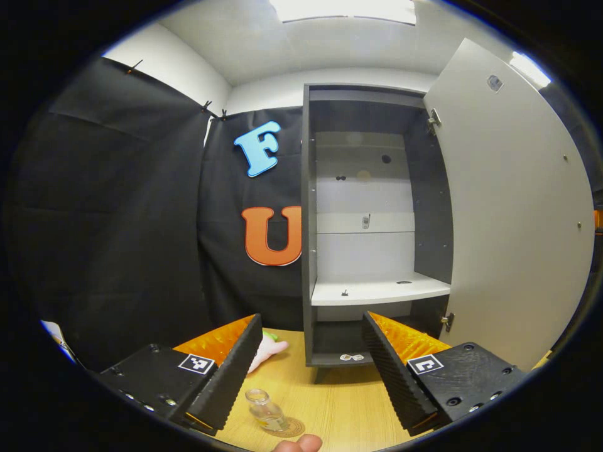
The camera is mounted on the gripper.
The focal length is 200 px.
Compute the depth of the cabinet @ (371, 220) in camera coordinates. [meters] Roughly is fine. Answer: 0.63 meters.
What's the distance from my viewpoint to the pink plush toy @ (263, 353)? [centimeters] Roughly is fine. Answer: 49 centimeters.
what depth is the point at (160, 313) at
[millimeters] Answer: 646 millimeters.
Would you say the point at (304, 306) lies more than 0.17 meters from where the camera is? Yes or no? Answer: Yes.
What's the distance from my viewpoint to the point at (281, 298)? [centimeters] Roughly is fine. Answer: 83 centimeters.
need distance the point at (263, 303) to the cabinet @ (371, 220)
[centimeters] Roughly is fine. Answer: 63 centimeters.
